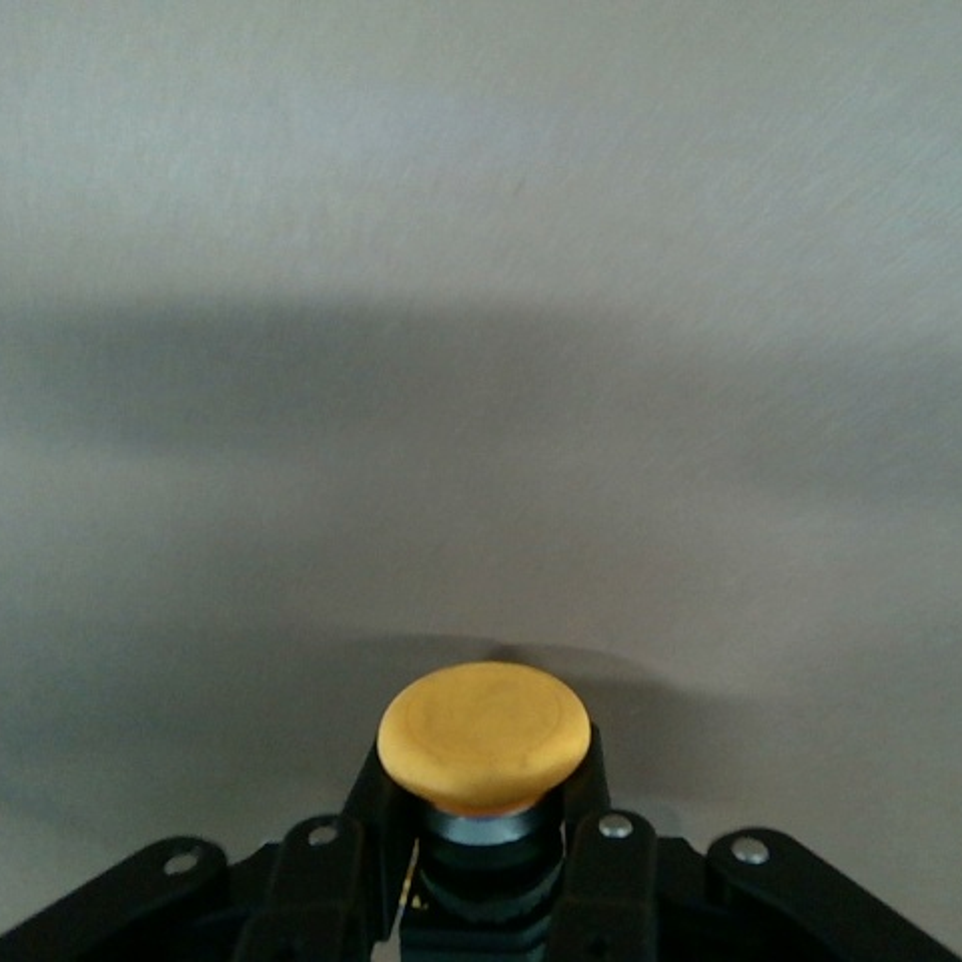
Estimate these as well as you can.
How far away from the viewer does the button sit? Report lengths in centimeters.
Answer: 14.3
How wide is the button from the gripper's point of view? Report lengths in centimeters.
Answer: 4.0
